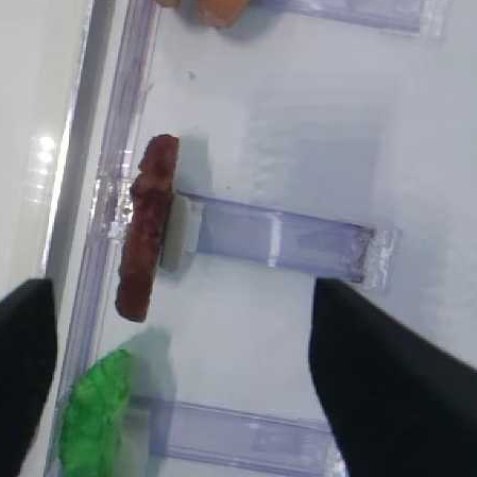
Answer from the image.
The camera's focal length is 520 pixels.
(1) Is the upright patty at (145,243) less than 40 mm away from the gripper tips or not? Yes or no?
Solution: No.
